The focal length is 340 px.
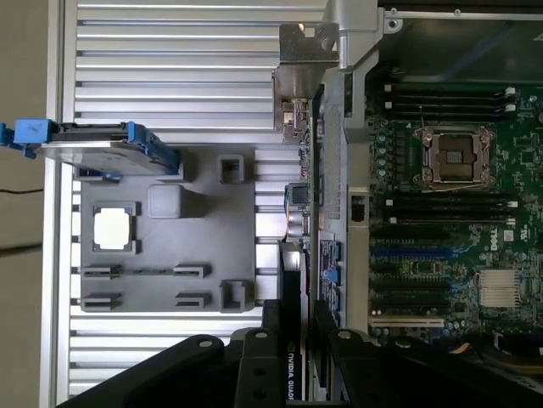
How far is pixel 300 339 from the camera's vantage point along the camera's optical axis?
0.499 ft

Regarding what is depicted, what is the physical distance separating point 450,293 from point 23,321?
147.5cm

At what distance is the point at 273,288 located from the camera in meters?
0.423

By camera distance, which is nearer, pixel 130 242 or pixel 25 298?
pixel 130 242

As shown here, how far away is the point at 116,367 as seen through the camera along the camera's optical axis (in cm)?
42.2

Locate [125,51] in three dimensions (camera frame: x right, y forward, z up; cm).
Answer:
(-19.0, 42.9, 20.1)

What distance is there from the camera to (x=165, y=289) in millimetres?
416

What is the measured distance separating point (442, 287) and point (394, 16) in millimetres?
301

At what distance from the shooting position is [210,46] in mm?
429

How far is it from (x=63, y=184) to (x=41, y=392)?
0.861 feet

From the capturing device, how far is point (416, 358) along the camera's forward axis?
0.098 metres

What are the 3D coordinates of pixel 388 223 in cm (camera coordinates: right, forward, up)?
(13.9, 40.1, -1.9)

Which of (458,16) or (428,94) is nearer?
(458,16)

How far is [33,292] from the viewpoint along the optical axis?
125.5 centimetres

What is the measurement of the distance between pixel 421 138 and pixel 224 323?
33.2 cm

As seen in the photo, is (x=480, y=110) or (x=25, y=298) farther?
(x=25, y=298)

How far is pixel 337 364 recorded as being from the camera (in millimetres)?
98

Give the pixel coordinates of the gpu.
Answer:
(299, 246)
